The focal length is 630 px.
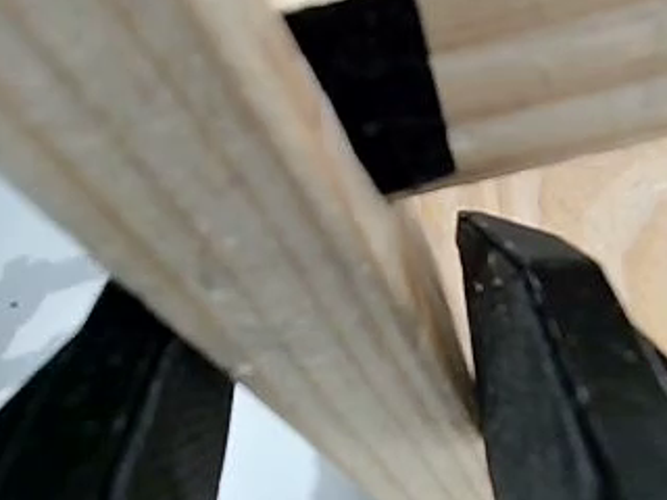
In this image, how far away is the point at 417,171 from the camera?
6.1cm

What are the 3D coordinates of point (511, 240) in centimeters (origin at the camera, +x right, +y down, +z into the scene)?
(2.2, -0.1, 7.7)

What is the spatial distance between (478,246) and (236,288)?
1.46 inches

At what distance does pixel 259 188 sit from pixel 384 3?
0.019 metres

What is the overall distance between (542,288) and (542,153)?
1.5 cm

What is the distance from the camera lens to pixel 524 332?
0.224 ft

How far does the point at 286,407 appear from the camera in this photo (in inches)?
3.05

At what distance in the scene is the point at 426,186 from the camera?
6.3 cm

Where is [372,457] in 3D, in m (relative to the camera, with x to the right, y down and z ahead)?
(0.005, 0.027, 0.086)

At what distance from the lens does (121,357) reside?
6.6cm

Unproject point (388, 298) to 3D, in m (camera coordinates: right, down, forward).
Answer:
(0.006, 0.005, 0.064)

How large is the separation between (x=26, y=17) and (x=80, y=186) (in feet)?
0.048

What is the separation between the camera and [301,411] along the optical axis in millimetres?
77

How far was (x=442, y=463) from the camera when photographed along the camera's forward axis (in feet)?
0.295

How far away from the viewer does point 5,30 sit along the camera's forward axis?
1.71 inches

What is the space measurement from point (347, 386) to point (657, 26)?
0.048m

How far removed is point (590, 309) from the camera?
0.215 ft
